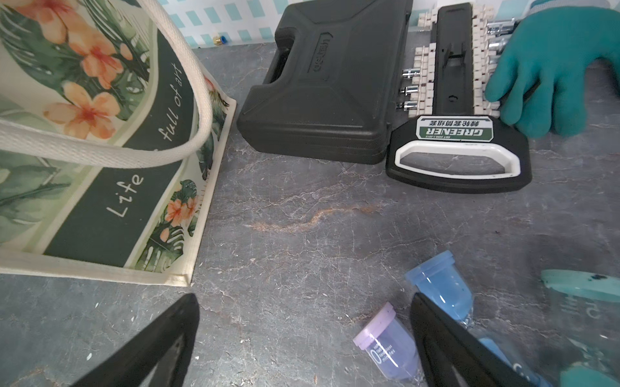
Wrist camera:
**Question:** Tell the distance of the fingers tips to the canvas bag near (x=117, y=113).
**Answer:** The canvas bag near (x=117, y=113) sits 21.6 cm from the gripper's fingertips.

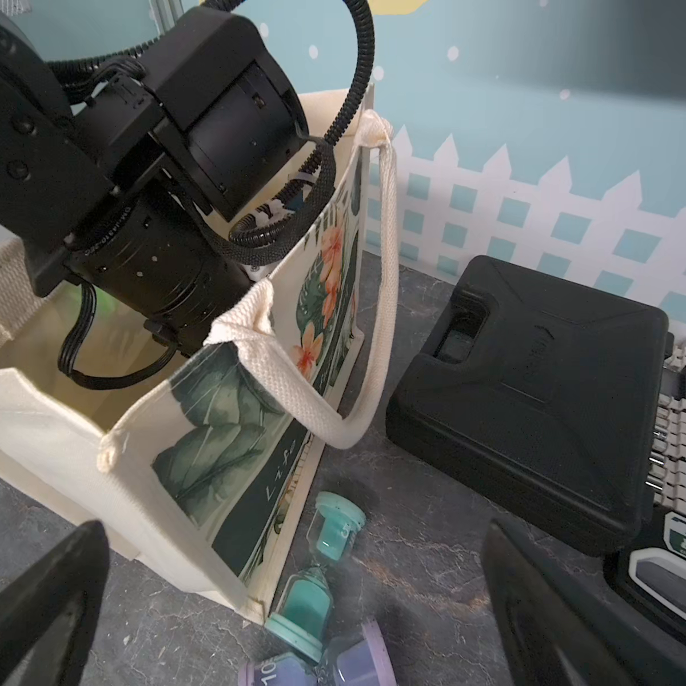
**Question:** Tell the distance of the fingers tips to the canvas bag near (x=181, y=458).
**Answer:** The canvas bag near (x=181, y=458) sits 8.4 cm from the gripper's fingertips.

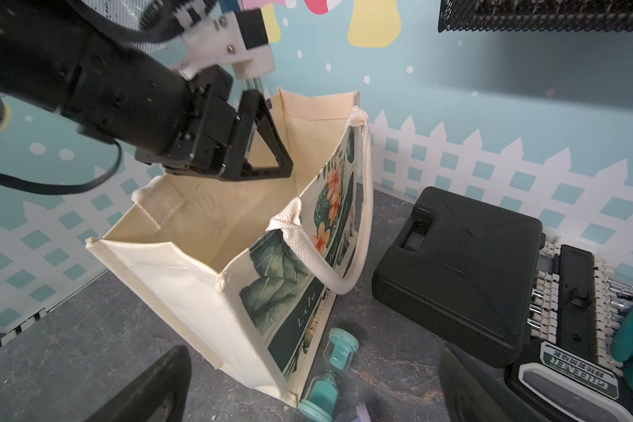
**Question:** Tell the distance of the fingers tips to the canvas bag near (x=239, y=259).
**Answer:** The canvas bag near (x=239, y=259) sits 9.4 cm from the gripper's fingertips.

